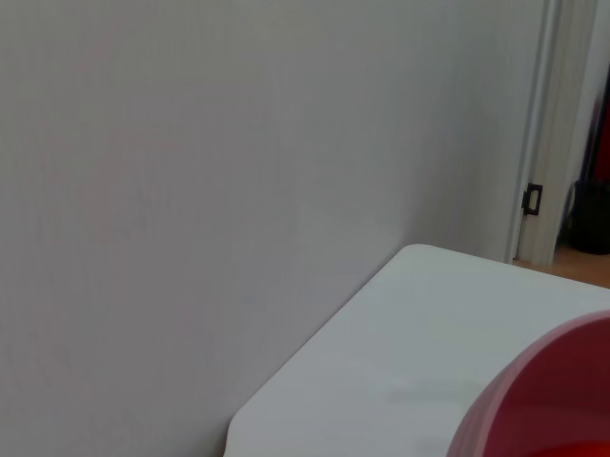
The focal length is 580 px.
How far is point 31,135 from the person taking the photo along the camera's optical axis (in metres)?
0.281

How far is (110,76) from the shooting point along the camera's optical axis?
0.312 m

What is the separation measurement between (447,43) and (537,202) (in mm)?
1565

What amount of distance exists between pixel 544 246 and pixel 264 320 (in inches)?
76.75

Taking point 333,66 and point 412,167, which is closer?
point 333,66

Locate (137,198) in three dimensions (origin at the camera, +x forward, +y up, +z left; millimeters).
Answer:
(347, 19, 96)

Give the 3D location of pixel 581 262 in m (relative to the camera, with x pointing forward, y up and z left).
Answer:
(2.265, -0.121, -1.093)

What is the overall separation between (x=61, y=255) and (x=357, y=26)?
350 mm

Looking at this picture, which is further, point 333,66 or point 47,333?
point 333,66

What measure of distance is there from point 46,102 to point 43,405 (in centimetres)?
16.3

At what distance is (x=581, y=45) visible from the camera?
1.855 m

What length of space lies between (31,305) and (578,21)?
1961 millimetres

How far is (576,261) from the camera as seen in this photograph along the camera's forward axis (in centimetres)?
227.3

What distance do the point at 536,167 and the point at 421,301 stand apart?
1658mm

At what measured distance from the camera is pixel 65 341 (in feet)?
1.062

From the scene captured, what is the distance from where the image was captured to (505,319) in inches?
23.75

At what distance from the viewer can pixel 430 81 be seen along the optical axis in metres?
0.726

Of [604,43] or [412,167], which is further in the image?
[604,43]

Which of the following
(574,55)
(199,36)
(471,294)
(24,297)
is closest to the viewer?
(24,297)

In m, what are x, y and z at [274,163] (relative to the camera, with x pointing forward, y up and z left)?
(0.465, 0.055, 0.019)

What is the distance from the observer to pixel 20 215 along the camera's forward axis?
285 millimetres

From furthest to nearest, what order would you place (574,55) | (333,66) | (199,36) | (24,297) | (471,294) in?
1. (574,55)
2. (471,294)
3. (333,66)
4. (199,36)
5. (24,297)

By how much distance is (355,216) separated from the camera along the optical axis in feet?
2.030
